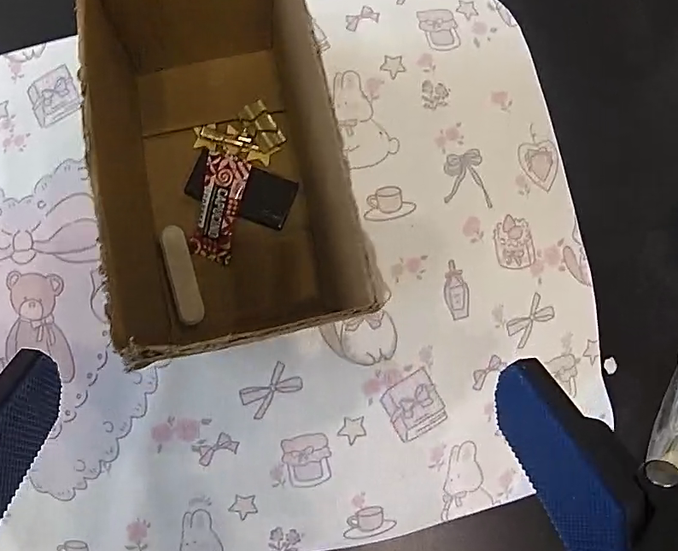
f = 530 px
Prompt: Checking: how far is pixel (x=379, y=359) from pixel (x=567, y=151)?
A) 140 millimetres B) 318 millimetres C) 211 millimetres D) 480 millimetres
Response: C

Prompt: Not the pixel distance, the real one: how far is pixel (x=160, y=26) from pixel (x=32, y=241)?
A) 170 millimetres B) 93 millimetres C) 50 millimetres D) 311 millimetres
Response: A

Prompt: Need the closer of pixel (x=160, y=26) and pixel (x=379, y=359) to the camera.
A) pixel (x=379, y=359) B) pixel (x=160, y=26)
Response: B

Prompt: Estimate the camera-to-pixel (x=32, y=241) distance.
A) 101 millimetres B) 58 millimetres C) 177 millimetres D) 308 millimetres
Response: D

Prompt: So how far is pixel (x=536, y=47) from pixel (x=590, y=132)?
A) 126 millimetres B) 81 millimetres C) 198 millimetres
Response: B

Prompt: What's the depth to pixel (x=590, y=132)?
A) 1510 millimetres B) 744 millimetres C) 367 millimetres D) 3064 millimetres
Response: C

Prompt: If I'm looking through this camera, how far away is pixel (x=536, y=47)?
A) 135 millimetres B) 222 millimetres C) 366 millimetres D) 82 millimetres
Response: C

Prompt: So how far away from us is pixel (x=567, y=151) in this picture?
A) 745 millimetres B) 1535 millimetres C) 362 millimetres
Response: C

